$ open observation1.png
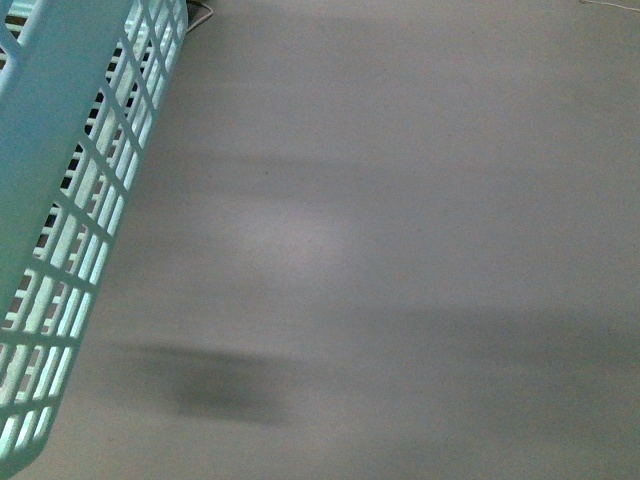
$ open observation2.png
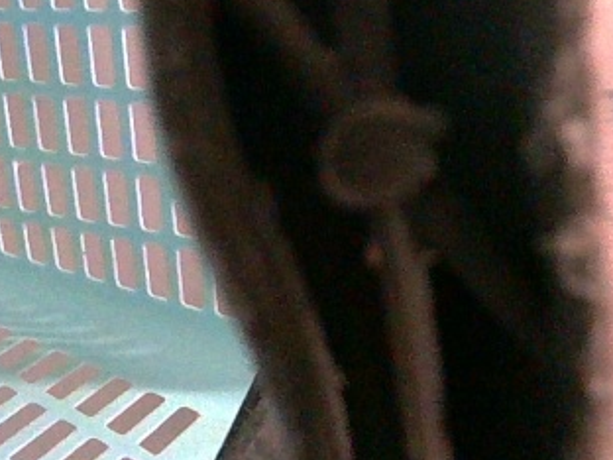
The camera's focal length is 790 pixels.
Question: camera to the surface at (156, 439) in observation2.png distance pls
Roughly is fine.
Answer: about 26cm

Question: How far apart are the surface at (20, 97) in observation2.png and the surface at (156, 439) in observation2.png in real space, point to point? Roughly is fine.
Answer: about 14cm

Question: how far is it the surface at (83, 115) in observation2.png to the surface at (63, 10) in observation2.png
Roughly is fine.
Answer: about 4cm

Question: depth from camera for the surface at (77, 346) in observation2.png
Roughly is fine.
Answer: about 29cm

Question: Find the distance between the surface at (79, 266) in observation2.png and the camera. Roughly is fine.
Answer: about 31cm

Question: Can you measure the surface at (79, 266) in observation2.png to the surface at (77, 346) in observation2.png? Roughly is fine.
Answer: about 4cm

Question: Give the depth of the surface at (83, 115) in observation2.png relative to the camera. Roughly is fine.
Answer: about 29cm

